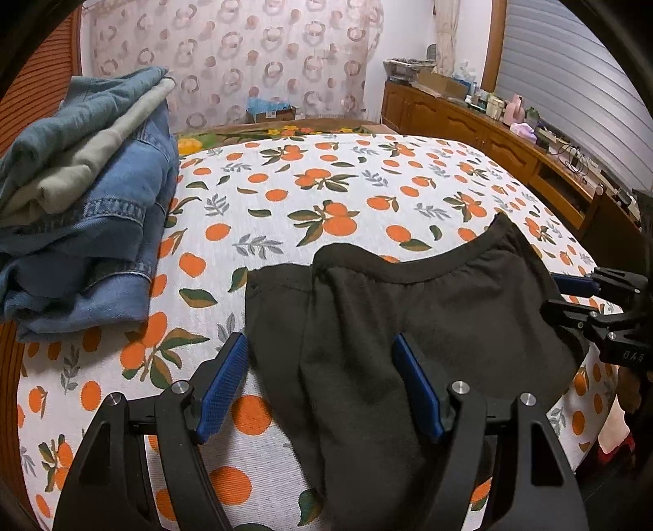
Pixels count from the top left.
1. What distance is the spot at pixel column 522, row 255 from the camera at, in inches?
6.3
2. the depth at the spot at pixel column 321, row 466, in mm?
83
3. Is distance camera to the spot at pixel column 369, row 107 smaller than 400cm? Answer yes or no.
Yes.
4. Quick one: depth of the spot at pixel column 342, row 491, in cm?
6.9
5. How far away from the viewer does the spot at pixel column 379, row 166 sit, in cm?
26.2
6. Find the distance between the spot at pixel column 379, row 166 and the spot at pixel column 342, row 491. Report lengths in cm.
28.6
